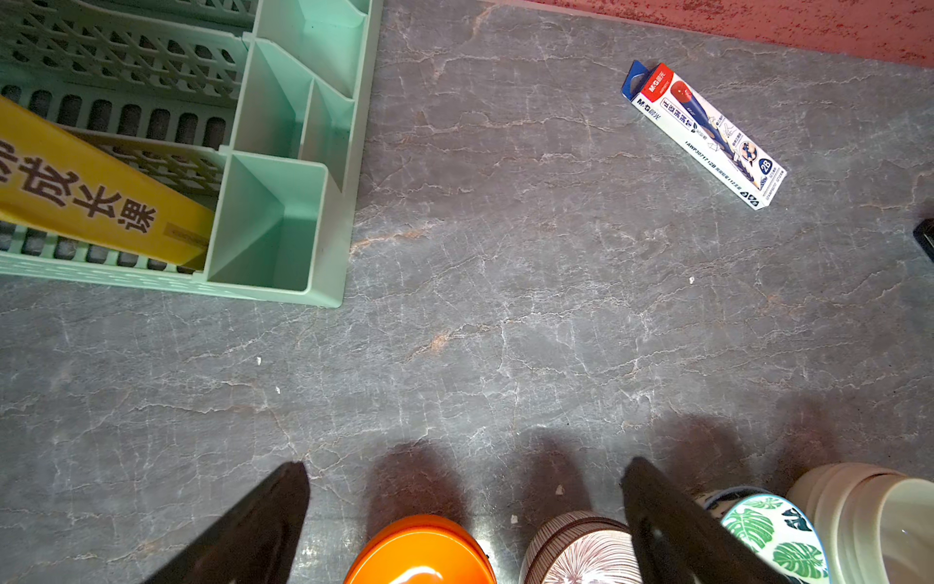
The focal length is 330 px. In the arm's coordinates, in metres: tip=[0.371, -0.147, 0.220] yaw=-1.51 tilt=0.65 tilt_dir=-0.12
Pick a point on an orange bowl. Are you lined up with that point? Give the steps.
Orange bowl: pixel (423, 550)
Going straight down, the gripper lands at: (433, 389)
Gap right in the picture ~ -0.008 m
Gap up in the picture ~ -0.102 m
Picture right, in the arm's axes = (cos(yaw), sin(yaw)) = (cos(-1.51), sin(-1.51)) = (0.061, -0.998)
Picture up, in the arm's axes = (-sin(yaw), cos(yaw)) = (0.998, 0.061)
Move = gap right * picture right + gap up * picture up = -0.008 * (0.061, -0.998) + (-0.102) * (0.998, 0.061) = (-0.102, 0.002) m
New position = tip + move = (0.371, -0.147) + (-0.102, 0.002) = (0.269, -0.145) m
Distance to move = sqrt((-0.102)**2 + 0.002**2) = 0.102 m
Lined up (within 0.02 m)? 0.102 >= 0.02, so no
